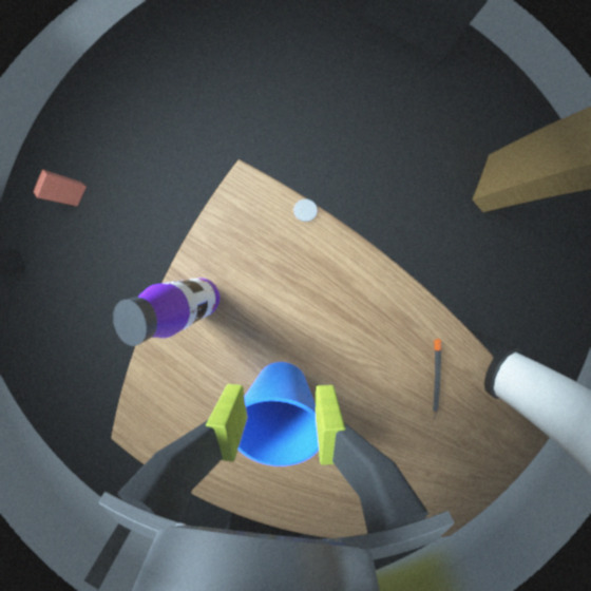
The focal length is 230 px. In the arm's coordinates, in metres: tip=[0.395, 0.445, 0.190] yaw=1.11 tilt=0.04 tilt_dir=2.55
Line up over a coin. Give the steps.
Coin: at (305, 210)
Where the gripper would land: (288, 334)
Offset right in the picture ≈ 0.021 m
Offset up in the picture ≈ 0.133 m
Picture right, in the arm's axes = (cos(yaw), sin(yaw)) = (cos(1.11), sin(1.11)) = (0.445, 0.896)
Picture up, in the arm's axes = (-sin(yaw), cos(yaw)) = (-0.896, 0.445)
Move = offset right × picture right + offset up × picture up = 0.021 × (0.445, 0.896) + 0.133 × (-0.896, 0.445) = (-0.110, 0.078) m
New position = tip + move = (0.395, 0.445) + (-0.110, 0.078) = (0.285, 0.523) m
Length of the move = √((-0.110)² + 0.078²) = 0.135 m
Already lined up (within 0.02 m)? 0.135 ≥ 0.02, so no
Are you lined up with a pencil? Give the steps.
Pencil: at (437, 375)
Where the gripper would land: (288, 334)
Offset right in the picture ≈ 0.193 m
Offset up in the picture ≈ -0.064 m
Picture right, in the arm's axes = (cos(yaw), sin(yaw)) = (cos(1.11), sin(1.11)) = (0.445, 0.896)
Picture up, in the arm's axes = (-sin(yaw), cos(yaw)) = (-0.896, 0.445)
Move = offset right × picture right + offset up × picture up = 0.193 × (0.445, 0.896) + (-0.064) × (-0.896, 0.445) = (0.143, 0.144) m
New position = tip + move = (0.395, 0.445) + (0.143, 0.144) = (0.538, 0.589) m
Length of the move = √(0.143² + 0.144²) = 0.203 m
Lined up (within 0.02 m)? 0.203 ≥ 0.02, so no
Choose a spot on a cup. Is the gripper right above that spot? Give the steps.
Cup: at (280, 421)
Where the gripper would land: (288, 334)
Offset right in the picture ≈ -0.010 m
Offset up in the picture ≈ -0.090 m
Picture right, in the arm's axes = (cos(yaw), sin(yaw)) = (cos(1.11), sin(1.11)) = (0.445, 0.896)
Picture up, in the arm's axes = (-sin(yaw), cos(yaw)) = (-0.896, 0.445)
Move = offset right × picture right + offset up × picture up = -0.010 × (0.445, 0.896) + (-0.090) × (-0.896, 0.445) = (0.076, -0.049) m
New position = tip + move = (0.395, 0.445) + (0.076, -0.049) = (0.471, 0.396) m
Length of the move = √(0.076² + (-0.049)²) = 0.090 m
Lined up (within 0.02 m)? 0.090 ≥ 0.02, so no
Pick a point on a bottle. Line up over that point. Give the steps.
Bottle: at (165, 309)
Where the gripper would land: (288, 334)
Offset right in the picture ≈ -0.080 m
Offset up in the picture ≈ 0.047 m
Picture right, in the arm's axes = (cos(yaw), sin(yaw)) = (cos(1.11), sin(1.11)) = (0.445, 0.896)
Picture up, in the arm's axes = (-sin(yaw), cos(yaw)) = (-0.896, 0.445)
Move = offset right × picture right + offset up × picture up = -0.080 × (0.445, 0.896) + 0.047 × (-0.896, 0.445) = (-0.078, -0.051) m
New position = tip + move = (0.395, 0.445) + (-0.078, -0.051) = (0.317, 0.394) m
Length of the move = √((-0.078)² + (-0.051)²) = 0.093 m
Already lined up (within 0.02 m)? 0.093 ≥ 0.02, so no
